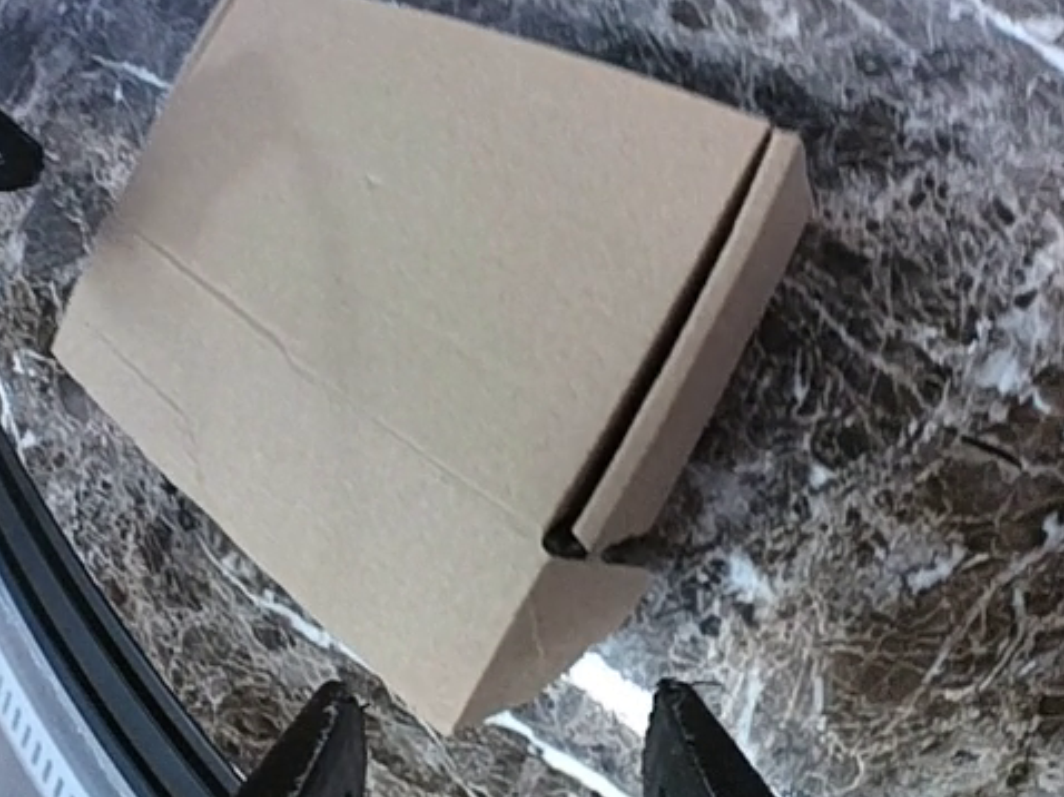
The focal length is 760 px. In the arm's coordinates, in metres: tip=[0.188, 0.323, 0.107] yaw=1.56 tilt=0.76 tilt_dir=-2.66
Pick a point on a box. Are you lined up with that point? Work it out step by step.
Box: pixel (428, 283)
Where the gripper would land if lowered straight down: (671, 608)
Offset right in the image ≈ -0.038 m
Offset up in the image ≈ 0.075 m
Image right, in the arm's axes = (cos(yaw), sin(yaw)) = (cos(1.56), sin(1.56)) = (0.011, 1.000)
Image up, in the arm's axes = (-sin(yaw), cos(yaw)) = (-1.000, 0.011)
Move = offset right · image right + offset up · image up = -0.038 · (0.011, 1.000) + 0.075 · (-1.000, 0.011) = (-0.075, -0.037) m
New position = tip + move = (0.188, 0.323) + (-0.075, -0.037) = (0.113, 0.286) m
Length of the move = √((-0.075)² + (-0.037)²) = 0.084 m
Lined up (within 0.02 m)? 0.084 ≥ 0.02, so no
